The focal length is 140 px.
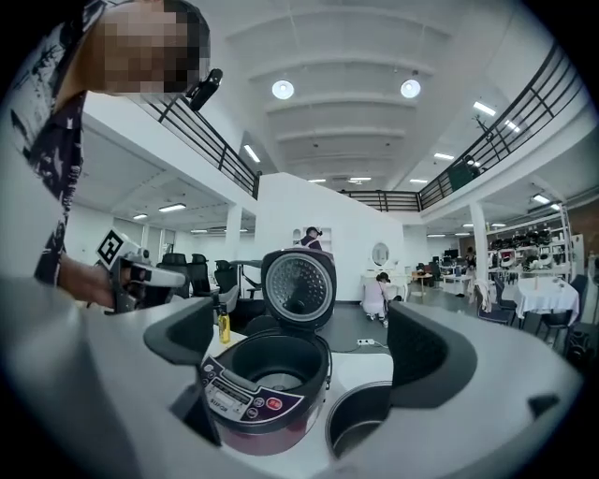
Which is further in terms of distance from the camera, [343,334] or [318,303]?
[343,334]

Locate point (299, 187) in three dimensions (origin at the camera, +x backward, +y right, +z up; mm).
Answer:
(-3807, 14, 1328)

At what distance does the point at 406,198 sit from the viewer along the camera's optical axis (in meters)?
4.756

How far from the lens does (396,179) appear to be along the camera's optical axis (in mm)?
6269

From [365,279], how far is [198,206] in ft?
16.370

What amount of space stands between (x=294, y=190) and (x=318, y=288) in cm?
368.7

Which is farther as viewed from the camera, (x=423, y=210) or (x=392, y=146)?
(x=392, y=146)

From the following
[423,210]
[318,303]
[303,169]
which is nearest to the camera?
[318,303]

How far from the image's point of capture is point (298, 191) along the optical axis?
12.440 ft

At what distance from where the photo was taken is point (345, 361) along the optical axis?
452mm

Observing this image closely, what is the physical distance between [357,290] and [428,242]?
17.126 ft

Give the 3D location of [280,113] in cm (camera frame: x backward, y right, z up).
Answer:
(-430.5, -68.2, 456.9)

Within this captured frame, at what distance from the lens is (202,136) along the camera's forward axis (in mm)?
2095

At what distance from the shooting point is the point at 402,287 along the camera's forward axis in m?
2.692

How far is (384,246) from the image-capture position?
10.378 ft

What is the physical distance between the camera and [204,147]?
7.282 feet

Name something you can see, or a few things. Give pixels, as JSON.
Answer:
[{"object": "inner pot", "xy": [360, 426]}, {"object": "cooker", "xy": [263, 384]}]

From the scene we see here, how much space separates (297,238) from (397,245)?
8.361 ft
